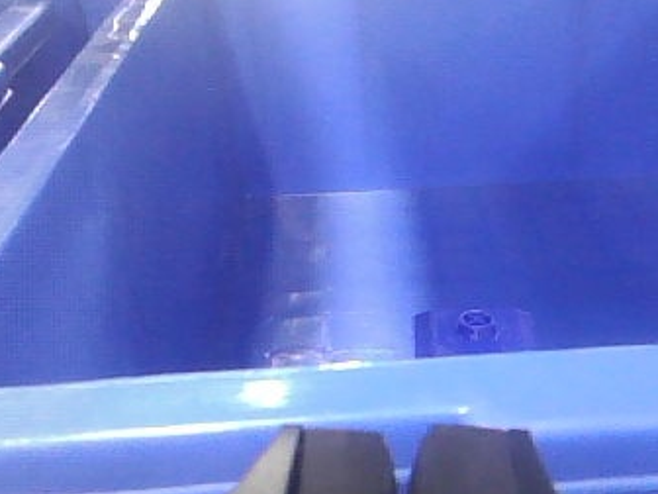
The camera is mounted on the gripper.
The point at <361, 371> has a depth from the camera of 179mm.
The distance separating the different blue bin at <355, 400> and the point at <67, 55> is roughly 379mm.
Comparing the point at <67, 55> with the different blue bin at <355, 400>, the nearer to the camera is the different blue bin at <355, 400>.
